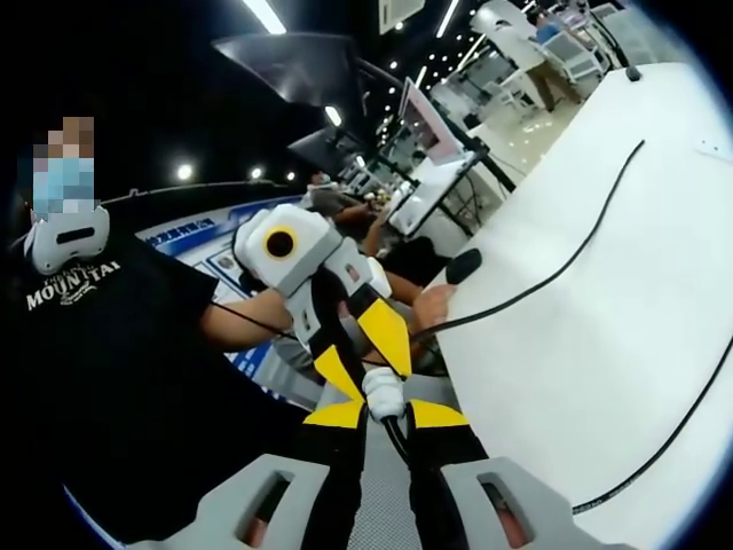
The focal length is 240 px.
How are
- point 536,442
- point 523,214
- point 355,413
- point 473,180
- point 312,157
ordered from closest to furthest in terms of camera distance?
1. point 355,413
2. point 536,442
3. point 523,214
4. point 312,157
5. point 473,180

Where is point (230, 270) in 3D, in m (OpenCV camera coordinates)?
(-1.189, -0.111, 1.699)

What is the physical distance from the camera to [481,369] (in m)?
0.304

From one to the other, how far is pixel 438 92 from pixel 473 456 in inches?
221.68

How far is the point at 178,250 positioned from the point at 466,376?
2202mm

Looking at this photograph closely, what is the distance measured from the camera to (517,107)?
268.8cm

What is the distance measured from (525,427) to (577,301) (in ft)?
0.539

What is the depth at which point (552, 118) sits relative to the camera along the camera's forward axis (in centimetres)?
202.2

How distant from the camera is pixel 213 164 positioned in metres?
2.021

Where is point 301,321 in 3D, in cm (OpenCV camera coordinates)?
(-6.0, 2.9, 18.4)

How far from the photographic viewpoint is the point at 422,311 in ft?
1.530

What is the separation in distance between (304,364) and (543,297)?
54.5 cm

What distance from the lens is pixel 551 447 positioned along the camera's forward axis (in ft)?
0.484

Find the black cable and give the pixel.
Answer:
[397,438]

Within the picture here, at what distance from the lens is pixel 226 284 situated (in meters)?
1.570

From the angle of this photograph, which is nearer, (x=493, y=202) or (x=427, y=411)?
(x=427, y=411)

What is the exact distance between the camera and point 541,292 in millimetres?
291

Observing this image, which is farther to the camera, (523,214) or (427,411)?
(523,214)
